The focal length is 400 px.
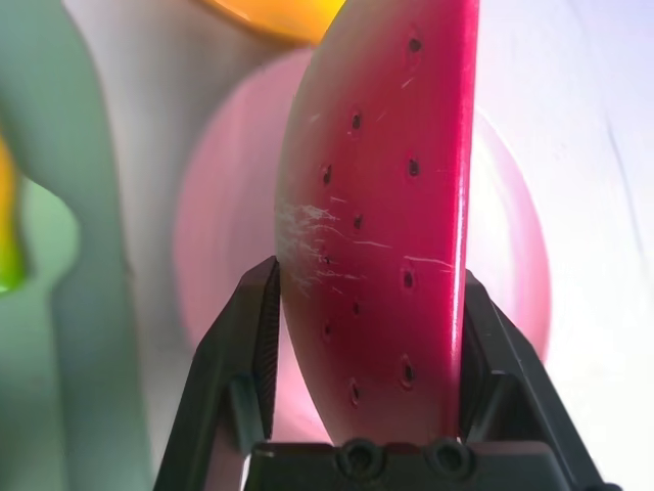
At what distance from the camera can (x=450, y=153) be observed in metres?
0.073

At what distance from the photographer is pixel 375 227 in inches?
3.48

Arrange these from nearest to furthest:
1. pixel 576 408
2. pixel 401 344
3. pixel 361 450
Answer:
1. pixel 361 450
2. pixel 401 344
3. pixel 576 408

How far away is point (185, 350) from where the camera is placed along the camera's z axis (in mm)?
145

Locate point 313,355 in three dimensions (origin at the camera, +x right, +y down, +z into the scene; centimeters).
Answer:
(-0.2, 3.2, 11.6)

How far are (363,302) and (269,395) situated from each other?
0.099 ft

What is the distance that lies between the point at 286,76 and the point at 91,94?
0.279ft

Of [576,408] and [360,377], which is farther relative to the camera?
[576,408]

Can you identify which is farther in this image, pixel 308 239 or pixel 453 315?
pixel 308 239

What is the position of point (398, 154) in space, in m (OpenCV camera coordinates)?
(0.016, -0.018, 0.082)

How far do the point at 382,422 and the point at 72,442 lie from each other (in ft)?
0.324

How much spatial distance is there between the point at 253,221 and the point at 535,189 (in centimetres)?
21.2

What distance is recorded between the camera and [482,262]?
0.776 ft

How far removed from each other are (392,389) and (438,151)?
0.174 ft

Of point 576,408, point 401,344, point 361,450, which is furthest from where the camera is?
point 576,408

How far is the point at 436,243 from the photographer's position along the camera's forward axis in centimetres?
7.7

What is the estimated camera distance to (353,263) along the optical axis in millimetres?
95

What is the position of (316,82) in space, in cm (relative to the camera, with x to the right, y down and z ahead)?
(-0.1, -4.3, 10.6)

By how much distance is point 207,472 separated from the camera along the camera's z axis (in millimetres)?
64

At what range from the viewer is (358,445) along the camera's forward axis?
0.197ft

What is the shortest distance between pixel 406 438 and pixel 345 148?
0.221 feet

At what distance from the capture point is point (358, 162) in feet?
0.300

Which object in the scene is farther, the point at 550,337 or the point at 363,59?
the point at 550,337
